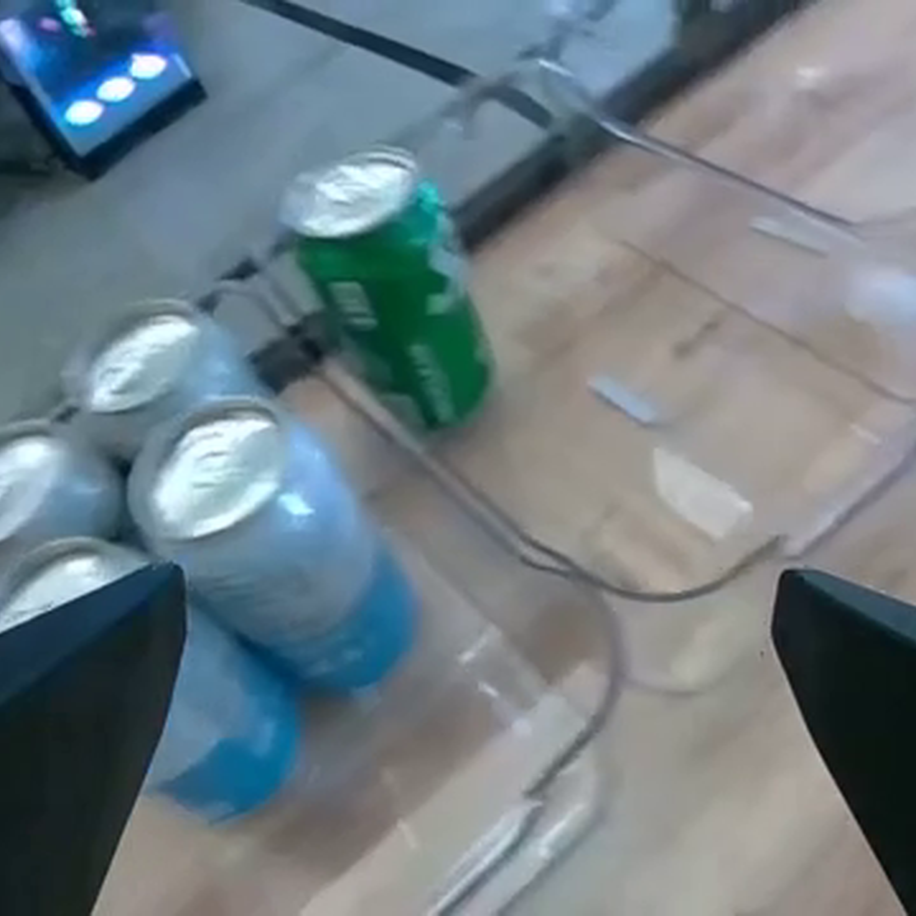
<question>Which half of the frame is the better place to drop a tool that must not touch the silver-topped can at (248, 510), left or right? Format: JSON</question>
<answer>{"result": "right"}</answer>
<question>Viewing the camera frame through a mirror by mistake, on which side of the gripper would the silver-topped can at (248, 510) seem to be, right or left? Format: JSON</question>
<answer>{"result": "right"}</answer>
